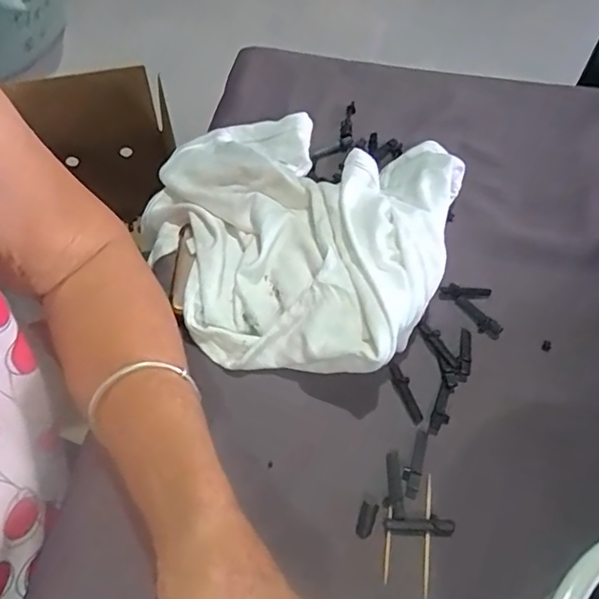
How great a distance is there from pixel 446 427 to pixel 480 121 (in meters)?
0.286

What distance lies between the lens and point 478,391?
0.331m

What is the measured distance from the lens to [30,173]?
27.1 cm

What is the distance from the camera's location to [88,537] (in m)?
0.278

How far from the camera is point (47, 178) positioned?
28.5 centimetres

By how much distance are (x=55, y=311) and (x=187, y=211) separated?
12.1 cm

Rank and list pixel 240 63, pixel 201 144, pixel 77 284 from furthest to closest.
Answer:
1. pixel 240 63
2. pixel 201 144
3. pixel 77 284

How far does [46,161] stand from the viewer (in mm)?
286

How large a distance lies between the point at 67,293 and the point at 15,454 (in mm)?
91

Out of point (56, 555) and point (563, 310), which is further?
point (563, 310)

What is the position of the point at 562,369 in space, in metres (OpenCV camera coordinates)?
(0.162, 0.043, 0.336)

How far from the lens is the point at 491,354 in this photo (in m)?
0.344

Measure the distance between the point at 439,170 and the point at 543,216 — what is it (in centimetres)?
9.7

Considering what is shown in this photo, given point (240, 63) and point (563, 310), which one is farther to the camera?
point (240, 63)

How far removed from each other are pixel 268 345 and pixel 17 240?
146mm

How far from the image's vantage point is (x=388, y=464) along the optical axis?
0.304 m

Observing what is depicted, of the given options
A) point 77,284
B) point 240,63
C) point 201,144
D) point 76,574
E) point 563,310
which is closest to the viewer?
point 76,574

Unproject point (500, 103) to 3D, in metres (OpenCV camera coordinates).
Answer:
(0.176, -0.171, 0.479)

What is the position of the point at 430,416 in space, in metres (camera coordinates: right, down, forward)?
(0.076, 0.068, 0.318)

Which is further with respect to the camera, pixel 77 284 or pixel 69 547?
pixel 77 284

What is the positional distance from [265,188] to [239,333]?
104 mm

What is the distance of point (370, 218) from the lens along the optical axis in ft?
1.083

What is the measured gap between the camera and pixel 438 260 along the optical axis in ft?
1.106
